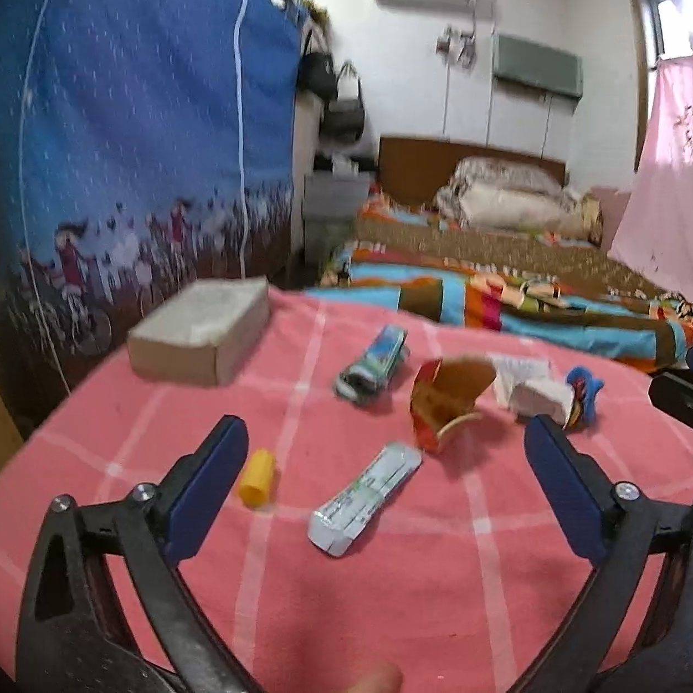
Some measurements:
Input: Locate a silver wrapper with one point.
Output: (365, 498)
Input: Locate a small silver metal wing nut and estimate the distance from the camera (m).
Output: Small silver metal wing nut not visible
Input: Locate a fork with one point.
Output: Not in view
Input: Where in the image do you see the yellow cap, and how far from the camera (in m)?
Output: (258, 477), 0.145 m
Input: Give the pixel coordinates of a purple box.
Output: Purple box not visible
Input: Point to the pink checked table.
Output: (378, 594)
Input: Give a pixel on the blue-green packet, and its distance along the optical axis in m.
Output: (373, 363), 0.234 m
